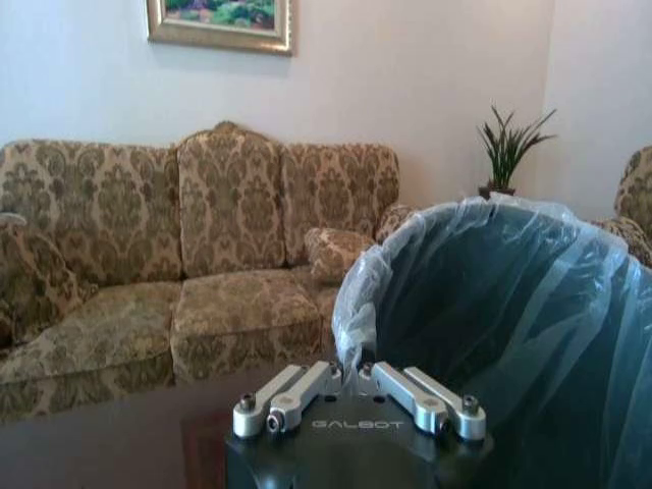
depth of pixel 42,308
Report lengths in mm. 1195 mm
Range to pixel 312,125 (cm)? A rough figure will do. 217 cm
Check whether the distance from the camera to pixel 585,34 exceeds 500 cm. no
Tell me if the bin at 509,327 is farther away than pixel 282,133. no
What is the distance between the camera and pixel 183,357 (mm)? 1165 mm
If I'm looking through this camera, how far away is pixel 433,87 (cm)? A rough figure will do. 243 cm
